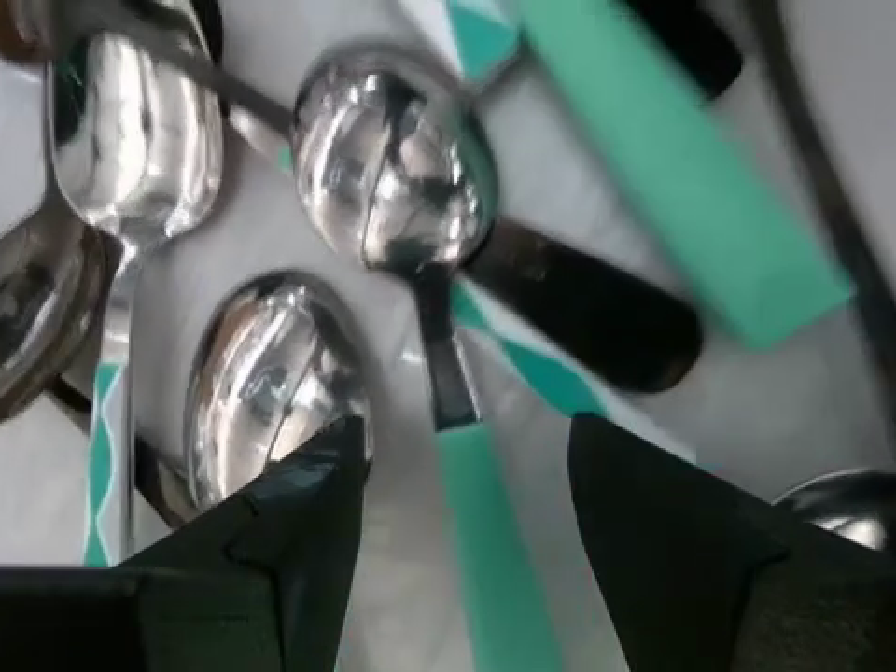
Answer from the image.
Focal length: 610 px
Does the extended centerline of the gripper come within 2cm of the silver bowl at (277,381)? no
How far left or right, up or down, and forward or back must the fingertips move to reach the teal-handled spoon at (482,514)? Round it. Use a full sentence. For the tool tip to get to the teal-handled spoon at (482,514), move it 0cm to the right, 1cm down and 0cm back.
